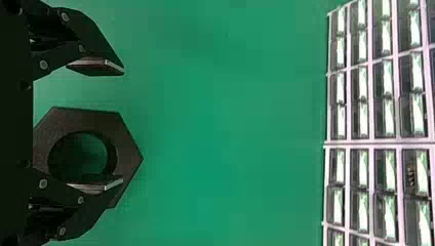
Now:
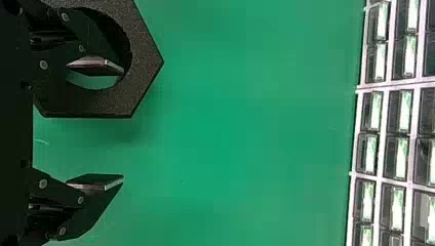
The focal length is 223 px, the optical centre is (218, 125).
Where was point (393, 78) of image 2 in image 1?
[352, 137]
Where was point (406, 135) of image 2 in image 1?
[366, 190]
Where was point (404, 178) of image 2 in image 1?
[367, 231]
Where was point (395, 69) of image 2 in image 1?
[353, 129]
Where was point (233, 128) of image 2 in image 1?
[207, 194]
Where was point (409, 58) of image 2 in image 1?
[363, 122]
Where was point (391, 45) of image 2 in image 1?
[349, 108]
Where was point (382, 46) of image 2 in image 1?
[341, 109]
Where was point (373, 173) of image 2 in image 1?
[341, 224]
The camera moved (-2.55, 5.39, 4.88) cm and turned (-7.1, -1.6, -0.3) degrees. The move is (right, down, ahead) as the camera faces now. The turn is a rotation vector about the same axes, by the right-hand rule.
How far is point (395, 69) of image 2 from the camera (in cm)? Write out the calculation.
Same point in image 1: (353, 129)
Lens distortion: small
Corrected for the turn = (353, 129) rotated by (7.1, 1.6, 0.3) degrees = (362, 102)
Shift in x = 362 − 395 = -33 px
Pixels from centre = 362 − 218 = 144 px
Depth = (focal length × move right − pixels from centre × move ahead) ÷ shift = (223 × (-2.55) − 144 × 4.88) ÷ (-33) = (-568.65 − 702.72) ÷ (-33) = -1271.37 ÷ (-33) = 38.5 cm
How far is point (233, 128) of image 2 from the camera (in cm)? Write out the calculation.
Same point in image 1: (207, 194)
Lens distortion: small
Corrected for the turn = (207, 194) rotated by (7.1, 1.6, 0.3) degrees = (213, 165)
Shift in y = 165 − 128 = 37 px
Pixels from centre = 165 − 125 = 40 px
Depth = (focal length × move down − pixels from centre × move ahead) ÷ shift = (223 × 5.39 − 40 × 4.88) ÷ 37 = (1201.97 − 195.2) ÷ 37 = 1006.77 ÷ 37 = 27.2 cm
